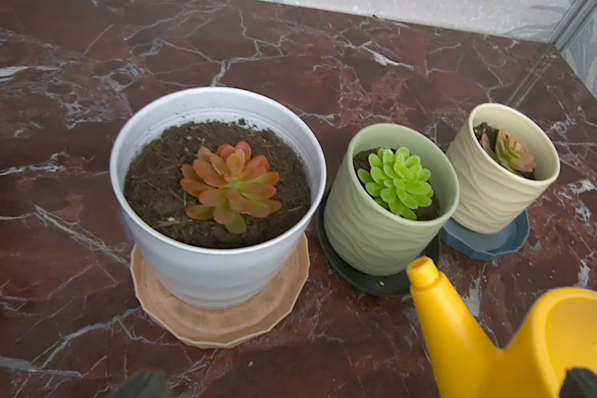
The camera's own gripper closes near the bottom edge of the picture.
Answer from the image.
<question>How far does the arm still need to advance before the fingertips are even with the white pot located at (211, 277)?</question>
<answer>12.3cm</answer>
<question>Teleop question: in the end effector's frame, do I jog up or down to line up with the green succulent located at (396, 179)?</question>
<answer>Down</answer>
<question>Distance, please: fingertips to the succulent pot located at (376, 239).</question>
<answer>23.7cm</answer>
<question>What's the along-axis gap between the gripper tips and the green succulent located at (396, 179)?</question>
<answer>23.6cm</answer>
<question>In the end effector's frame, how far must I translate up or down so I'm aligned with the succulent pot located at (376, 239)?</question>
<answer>11.5cm down</answer>
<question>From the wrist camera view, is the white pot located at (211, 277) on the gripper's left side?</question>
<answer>Yep</answer>
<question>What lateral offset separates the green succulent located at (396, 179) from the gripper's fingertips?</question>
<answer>3.1cm to the right</answer>
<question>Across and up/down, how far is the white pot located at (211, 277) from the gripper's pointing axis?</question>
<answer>8.7cm to the left, 7.7cm down</answer>
